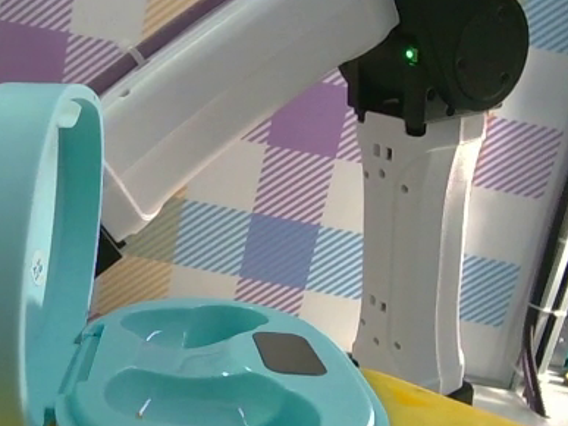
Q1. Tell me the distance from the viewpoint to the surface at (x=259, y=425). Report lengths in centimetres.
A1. 6.9

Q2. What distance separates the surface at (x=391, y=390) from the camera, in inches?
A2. 3.2

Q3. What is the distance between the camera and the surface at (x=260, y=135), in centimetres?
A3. 71.2

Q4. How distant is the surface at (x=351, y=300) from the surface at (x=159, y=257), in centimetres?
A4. 25.7

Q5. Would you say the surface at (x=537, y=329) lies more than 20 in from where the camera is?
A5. Yes

